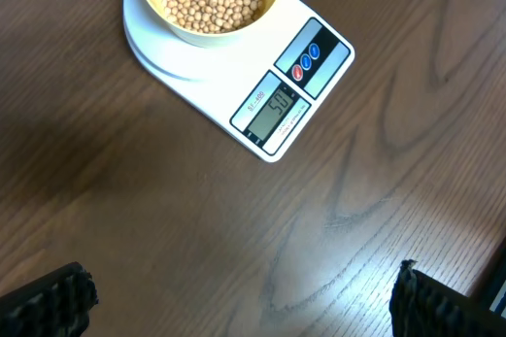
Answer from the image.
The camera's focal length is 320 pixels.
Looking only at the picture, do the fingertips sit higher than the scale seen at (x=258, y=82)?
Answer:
no
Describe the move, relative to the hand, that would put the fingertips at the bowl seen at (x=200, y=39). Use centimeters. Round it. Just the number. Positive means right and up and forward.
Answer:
[-4, 6, 21]
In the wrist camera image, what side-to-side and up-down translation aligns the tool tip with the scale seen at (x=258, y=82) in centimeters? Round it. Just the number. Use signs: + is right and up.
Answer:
[1, 2]
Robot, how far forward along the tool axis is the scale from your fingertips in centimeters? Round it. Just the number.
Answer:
25
